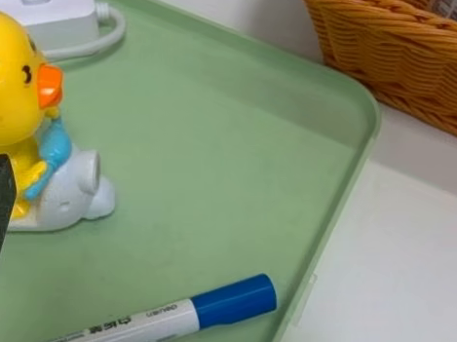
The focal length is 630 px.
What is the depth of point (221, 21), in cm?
41.8
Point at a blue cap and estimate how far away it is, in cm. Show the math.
Position in the image: (238, 301)
Edge pixels: (197, 314), (273, 290)
Apparent size = √((273 − 197)² + (314 − 290)²) = 80 px
Real size ≈ 3.6 cm
Distance = focal length × real size ÷ apparent size = 630 × 3.6 ÷ 80 = 28.4 cm
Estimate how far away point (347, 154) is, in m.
0.356
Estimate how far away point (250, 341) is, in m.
0.289
